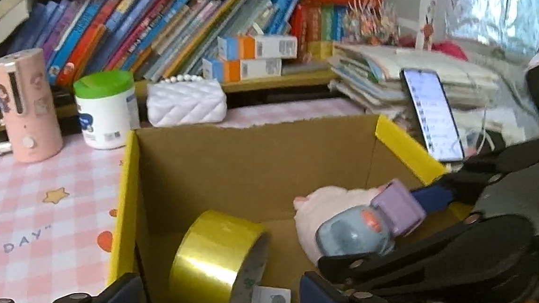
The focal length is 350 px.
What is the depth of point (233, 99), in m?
0.66
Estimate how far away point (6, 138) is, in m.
0.53
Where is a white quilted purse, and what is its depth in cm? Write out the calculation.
Position in the image: (185, 102)
Edge pixels: (146, 103), (226, 96)
Span in pixels = √((226 - 146)² + (103 - 96)²) = 80 px
True span ≈ 12.3 cm
Distance from the camera = focal length × true span / span in pixels = 350 × 12.3 / 80 = 53.8 cm
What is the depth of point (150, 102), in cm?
52.0
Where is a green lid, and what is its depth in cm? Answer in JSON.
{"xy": [105, 84], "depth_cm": 45.9}
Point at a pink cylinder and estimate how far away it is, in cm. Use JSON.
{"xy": [28, 109], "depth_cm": 43.6}
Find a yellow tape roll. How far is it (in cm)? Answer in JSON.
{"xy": [216, 260], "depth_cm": 21.5}
